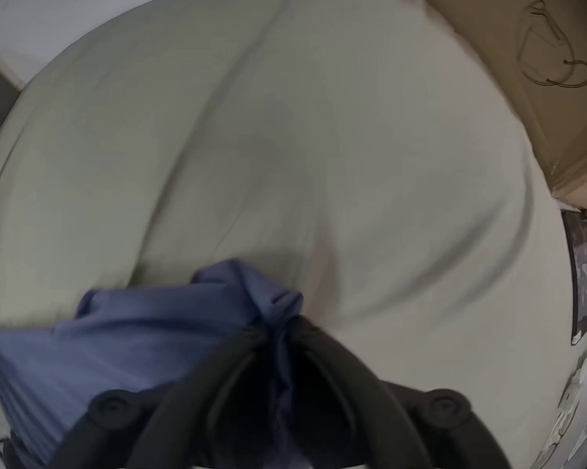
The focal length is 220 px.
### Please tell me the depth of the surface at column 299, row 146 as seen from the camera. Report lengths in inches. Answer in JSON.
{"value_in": 5.5}

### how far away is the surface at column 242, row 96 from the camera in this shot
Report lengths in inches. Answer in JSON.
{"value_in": 6.0}

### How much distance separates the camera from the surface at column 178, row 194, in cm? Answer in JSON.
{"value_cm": 13.1}

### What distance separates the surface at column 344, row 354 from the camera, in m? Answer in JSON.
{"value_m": 0.075}

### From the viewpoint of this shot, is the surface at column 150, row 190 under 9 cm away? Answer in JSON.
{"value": false}

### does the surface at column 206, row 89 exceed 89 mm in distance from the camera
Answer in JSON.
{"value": true}

